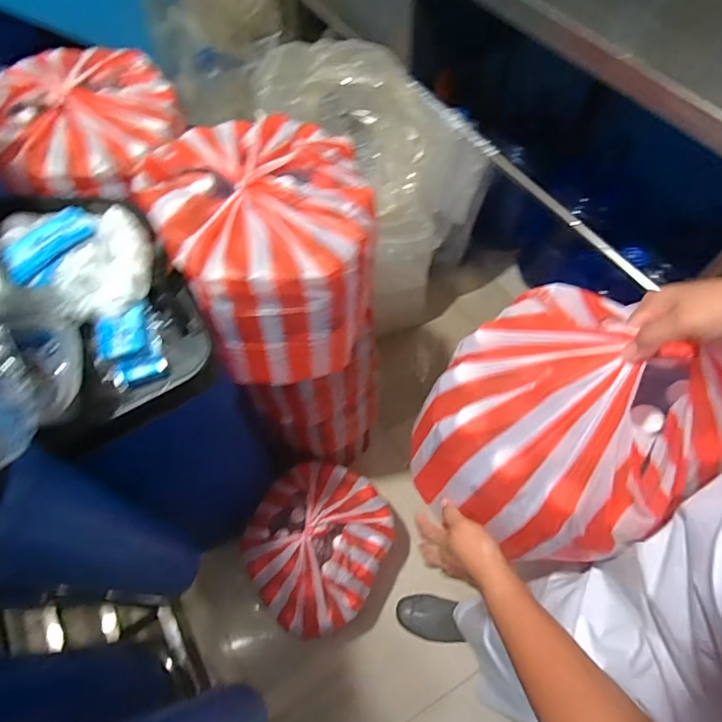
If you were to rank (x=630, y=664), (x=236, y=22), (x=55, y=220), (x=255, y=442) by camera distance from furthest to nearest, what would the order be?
(x=236, y=22) > (x=255, y=442) > (x=55, y=220) > (x=630, y=664)

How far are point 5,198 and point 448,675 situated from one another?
1279mm

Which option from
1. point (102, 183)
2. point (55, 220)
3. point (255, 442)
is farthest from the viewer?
point (255, 442)

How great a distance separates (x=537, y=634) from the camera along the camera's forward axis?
1.288 feet

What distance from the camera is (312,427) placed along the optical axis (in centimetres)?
96.4

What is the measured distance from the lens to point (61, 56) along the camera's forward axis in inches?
31.01

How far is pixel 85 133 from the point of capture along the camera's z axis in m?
0.69

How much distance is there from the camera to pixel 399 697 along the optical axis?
1083 millimetres

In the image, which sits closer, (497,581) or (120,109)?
(497,581)

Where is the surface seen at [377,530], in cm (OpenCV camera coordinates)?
(3.6, 37.0, 102.4)

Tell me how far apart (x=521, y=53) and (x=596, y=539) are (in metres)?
1.28

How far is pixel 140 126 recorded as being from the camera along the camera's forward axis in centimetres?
70.3

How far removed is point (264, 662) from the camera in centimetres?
108.7

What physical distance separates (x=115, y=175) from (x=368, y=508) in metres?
0.78

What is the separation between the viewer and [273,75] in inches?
46.93

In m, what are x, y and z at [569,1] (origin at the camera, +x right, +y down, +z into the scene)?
(0.350, -0.602, 0.818)

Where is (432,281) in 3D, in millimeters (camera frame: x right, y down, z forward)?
(223, -247, 1486)

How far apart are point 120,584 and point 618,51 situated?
3.263 feet

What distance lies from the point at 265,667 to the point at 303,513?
1.290 feet

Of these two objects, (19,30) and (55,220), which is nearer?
(55,220)

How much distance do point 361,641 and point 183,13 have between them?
5.913ft

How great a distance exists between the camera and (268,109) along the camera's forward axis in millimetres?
1205

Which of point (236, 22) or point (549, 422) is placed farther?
point (236, 22)
